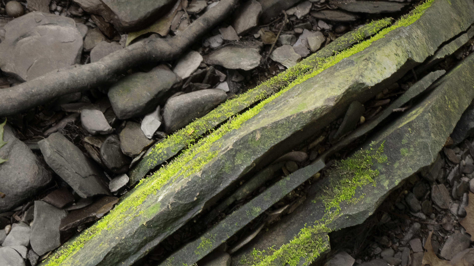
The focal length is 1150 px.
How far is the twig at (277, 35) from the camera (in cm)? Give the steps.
Edge pixels: (287, 15), (266, 63)
Actual span ≈ 7.0 cm
Span in the image = √((287 − 266)² + (63 − 15)²) = 52 px
Distance = focal length × actual span / span in the image = 1150 × 7.0 / 52 = 154.8 cm
